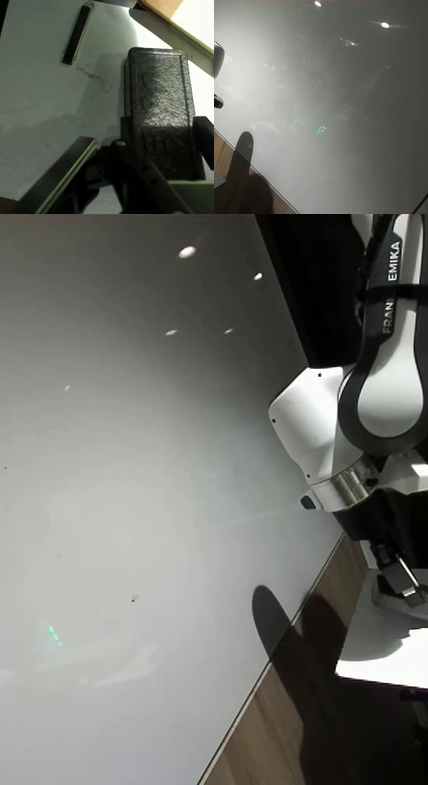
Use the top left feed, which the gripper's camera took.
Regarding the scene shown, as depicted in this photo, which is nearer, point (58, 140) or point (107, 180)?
point (107, 180)

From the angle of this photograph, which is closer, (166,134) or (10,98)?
(166,134)

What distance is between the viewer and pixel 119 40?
21.4cm

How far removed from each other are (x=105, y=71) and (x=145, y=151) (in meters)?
0.094

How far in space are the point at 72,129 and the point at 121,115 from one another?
4.9 cm

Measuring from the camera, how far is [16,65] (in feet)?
0.758

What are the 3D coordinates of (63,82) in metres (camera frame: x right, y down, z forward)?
(-0.041, -0.024, 0.225)

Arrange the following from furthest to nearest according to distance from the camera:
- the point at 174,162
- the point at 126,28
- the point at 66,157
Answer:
the point at 126,28
the point at 174,162
the point at 66,157

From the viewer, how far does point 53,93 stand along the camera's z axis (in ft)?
0.744

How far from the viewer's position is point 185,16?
18.5cm

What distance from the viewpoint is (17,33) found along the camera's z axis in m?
0.230

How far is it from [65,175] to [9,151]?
5.93 inches

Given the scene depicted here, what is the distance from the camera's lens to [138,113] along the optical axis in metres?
0.165

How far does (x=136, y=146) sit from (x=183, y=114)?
0.044 meters

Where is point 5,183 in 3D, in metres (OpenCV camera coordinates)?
(-0.094, 0.071, 0.224)

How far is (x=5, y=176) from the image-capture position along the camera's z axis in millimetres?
225

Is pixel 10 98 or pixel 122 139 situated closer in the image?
pixel 122 139

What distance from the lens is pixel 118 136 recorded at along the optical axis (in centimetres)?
21.7

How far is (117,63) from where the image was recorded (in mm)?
215

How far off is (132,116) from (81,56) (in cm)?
8.9

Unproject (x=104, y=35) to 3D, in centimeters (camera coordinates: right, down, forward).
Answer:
(-0.2, -6.7, 21.6)

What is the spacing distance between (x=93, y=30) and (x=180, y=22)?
8.0 cm

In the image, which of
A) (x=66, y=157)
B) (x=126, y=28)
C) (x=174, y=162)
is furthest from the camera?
(x=126, y=28)
